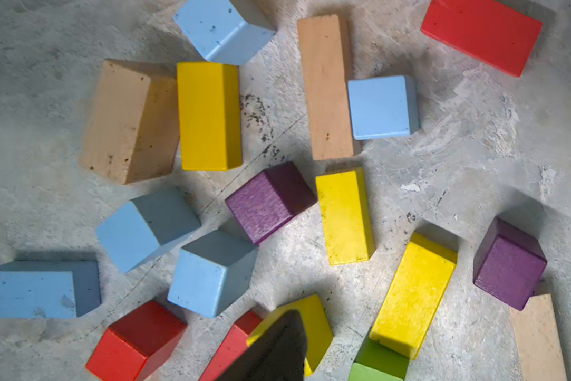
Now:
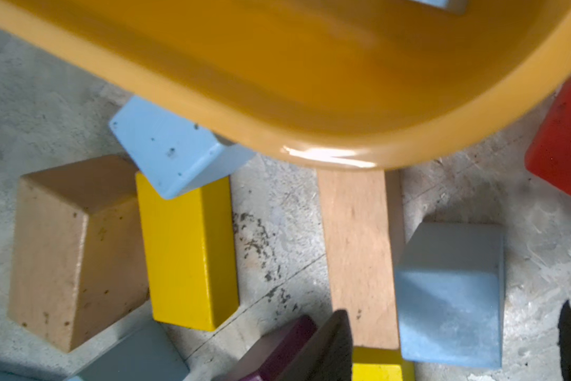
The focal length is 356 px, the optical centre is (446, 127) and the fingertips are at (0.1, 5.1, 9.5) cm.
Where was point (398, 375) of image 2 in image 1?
[354, 177]
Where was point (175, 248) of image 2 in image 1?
[202, 111]
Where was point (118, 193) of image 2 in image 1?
[166, 74]
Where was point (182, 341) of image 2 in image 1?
[196, 200]
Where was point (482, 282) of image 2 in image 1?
[401, 80]
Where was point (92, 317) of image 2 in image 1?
[140, 163]
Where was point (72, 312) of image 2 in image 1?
[131, 151]
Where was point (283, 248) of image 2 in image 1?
[275, 115]
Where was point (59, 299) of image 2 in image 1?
[122, 143]
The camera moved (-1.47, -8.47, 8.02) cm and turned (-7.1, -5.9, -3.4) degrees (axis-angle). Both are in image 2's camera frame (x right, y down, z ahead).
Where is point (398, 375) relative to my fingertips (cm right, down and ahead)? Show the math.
Same point in image 1: (354, 177)
Lens distortion: small
Corrected for the turn = (354, 177) rotated by (7.1, 5.9, 3.4) degrees = (391, 128)
Disparity in y = 128 - 375 = -247 px
Pixels from centre = 128 - 127 = 1 px
Depth = (focal length * move down - pixels from centre * move ahead) / disparity = (356 * (-8.47) - 1 * 8.02) / (-247) = (-3015.32 - 8.02) / (-247) = -3023.34 / (-247) = 12.2 cm
Right of the camera ~ -1.7 cm
Down from the camera ~ 7.9 cm
Offset = (right, down, depth) - fingertips = (-1.7, 7.9, 12.2) - (0.1, 5.1, 9.5) = (-1.8, 2.8, 2.7) cm
Would the fingertips close on that exact spot? no
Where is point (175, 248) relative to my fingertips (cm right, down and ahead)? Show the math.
Same point in image 1: (202, 111)
Lens distortion: small
Corrected for the turn = (202, 111) rotated by (7.1, 5.9, 3.4) degrees = (252, 56)
Disparity in y = 56 - 248 = -192 px
Pixels from centre = 56 - 127 = -71 px
Depth = (focal length * move down - pixels from centre * move ahead) / disparity = (356 * (-8.47) - (-71) * 8.02) / (-192) = (-3015.32 - (-569.42)) / (-192) = -2445.9 / (-192) = 12.7 cm
Right of the camera ~ -9.7 cm
Down from the camera ~ 4.1 cm
Offset = (right, down, depth) - fingertips = (-9.7, 4.1, 12.7) - (0.1, 5.1, 9.5) = (-9.8, -1.0, 3.2) cm
Would the fingertips close on that exact spot? no
